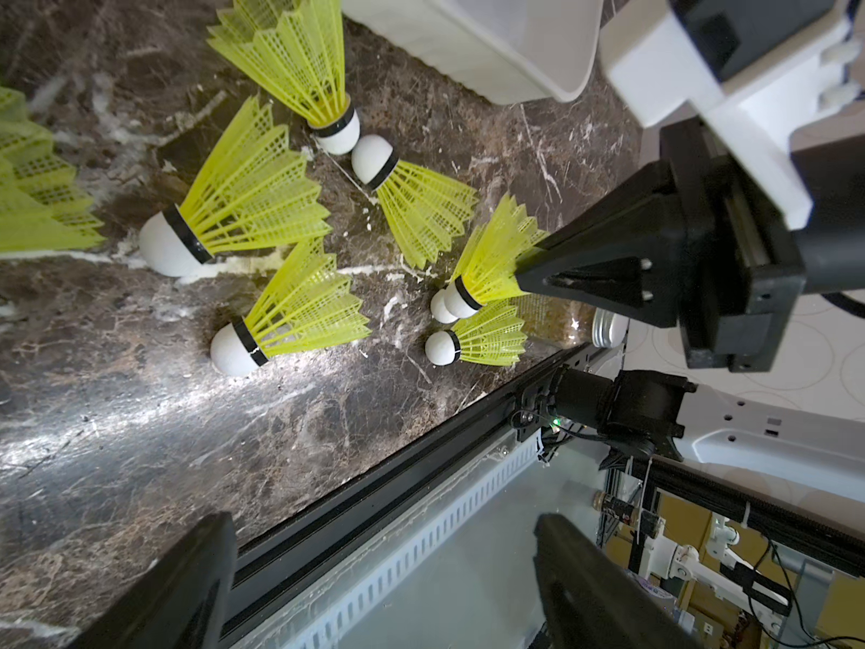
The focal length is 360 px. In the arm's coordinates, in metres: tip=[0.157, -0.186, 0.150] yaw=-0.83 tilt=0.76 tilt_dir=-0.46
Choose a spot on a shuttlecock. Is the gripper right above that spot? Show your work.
Shuttlecock: pixel (281, 39)
Where the gripper would land: (211, 378)
Gap right in the picture ≈ 0.025 m
Gap up in the picture ≈ 0.143 m
Picture right, in the arm's axes = (cos(yaw), sin(yaw)) = (cos(-0.83), sin(-0.83)) = (0.675, -0.738)
Picture up, in the arm's axes = (-sin(yaw), cos(yaw)) = (0.738, 0.675)
Move = gap right × picture right + gap up × picture up = 0.025 × (0.675, -0.738) + 0.143 × (0.738, 0.675) = (0.122, 0.078) m
Target = tip + move = (0.157, -0.186) + (0.122, 0.078) = (0.279, -0.108) m
Length of the move = √(0.122² + 0.078²) = 0.145 m
Lined up (within 0.02 m)? 0.145 ≥ 0.02, so no
